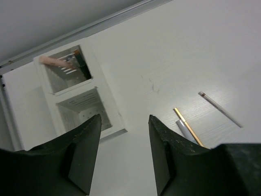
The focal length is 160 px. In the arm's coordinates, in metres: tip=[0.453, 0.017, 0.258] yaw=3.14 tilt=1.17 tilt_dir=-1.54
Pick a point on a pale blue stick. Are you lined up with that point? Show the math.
Pale blue stick: at (184, 130)
Spot straight below the gripper: (137, 136)
Offset right in the image ≈ 0.112 m
Offset up in the image ≈ 0.012 m
Image right, in the arm's axes = (cos(yaw), sin(yaw)) = (cos(3.14), sin(3.14)) = (-1.000, 0.002)
Image up, in the arm's axes = (-sin(yaw), cos(yaw)) = (-0.002, -1.000)
Move = offset right × image right + offset up × image up = 0.112 × (-1.000, 0.002) + 0.012 × (-0.002, -1.000) = (-0.112, -0.012) m
Target = tip + move = (0.453, 0.017) + (-0.112, -0.012) = (0.341, 0.005) m
Length of the move = √((-0.112)² + (-0.012)²) = 0.113 m
Lined up (within 0.02 m)? 0.113 ≥ 0.02, so no
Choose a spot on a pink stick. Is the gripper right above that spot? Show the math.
Pink stick: at (55, 62)
Spot straight below the gripper: (137, 136)
Offset right in the image ≈ -0.145 m
Offset up in the image ≈ 0.129 m
Image right, in the arm's axes = (cos(yaw), sin(yaw)) = (cos(3.14), sin(3.14)) = (-1.000, 0.002)
Image up, in the arm's axes = (-sin(yaw), cos(yaw)) = (-0.002, -1.000)
Move = offset right × image right + offset up × image up = -0.145 × (-1.000, 0.002) + 0.129 × (-0.002, -1.000) = (0.145, -0.129) m
Target = tip + move = (0.453, 0.017) + (0.145, -0.129) = (0.598, -0.112) m
Length of the move = √(0.145² + (-0.129)²) = 0.194 m
Lined up (within 0.02 m)? 0.194 ≥ 0.02, so no
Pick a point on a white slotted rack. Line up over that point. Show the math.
White slotted rack: at (51, 99)
Spot straight below the gripper: (137, 136)
Offset right in the image ≈ -0.139 m
Offset up in the image ≈ 0.055 m
Image right, in the arm's axes = (cos(yaw), sin(yaw)) = (cos(3.14), sin(3.14)) = (-1.000, 0.002)
Image up, in the arm's axes = (-sin(yaw), cos(yaw)) = (-0.002, -1.000)
Move = offset right × image right + offset up × image up = -0.139 × (-1.000, 0.002) + 0.055 × (-0.002, -1.000) = (0.139, -0.055) m
Target = tip + move = (0.453, 0.017) + (0.139, -0.055) = (0.592, -0.038) m
Length of the move = √(0.139² + (-0.055)²) = 0.149 m
Lined up before moving (within 0.02 m)? 0.149 ≥ 0.02, so no
